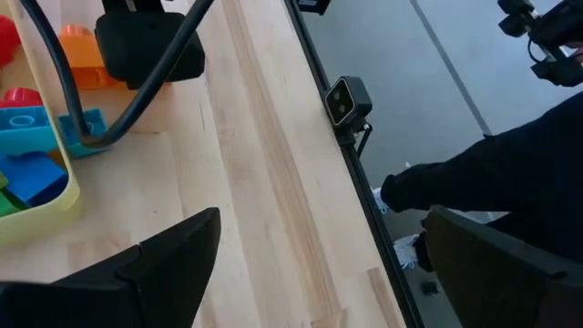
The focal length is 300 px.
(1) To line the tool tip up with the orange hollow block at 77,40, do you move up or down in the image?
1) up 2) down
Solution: 1
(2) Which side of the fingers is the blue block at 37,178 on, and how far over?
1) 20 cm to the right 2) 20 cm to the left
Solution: 2
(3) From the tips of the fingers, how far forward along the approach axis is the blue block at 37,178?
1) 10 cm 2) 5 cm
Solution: 1
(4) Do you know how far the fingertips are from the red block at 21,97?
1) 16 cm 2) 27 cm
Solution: 2
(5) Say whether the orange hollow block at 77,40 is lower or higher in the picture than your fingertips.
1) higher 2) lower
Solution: 1
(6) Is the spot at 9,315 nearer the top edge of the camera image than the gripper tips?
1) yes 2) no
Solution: 2
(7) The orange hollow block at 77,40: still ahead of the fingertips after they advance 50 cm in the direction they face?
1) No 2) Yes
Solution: 1
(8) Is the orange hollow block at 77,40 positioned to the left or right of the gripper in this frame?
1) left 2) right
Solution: 1
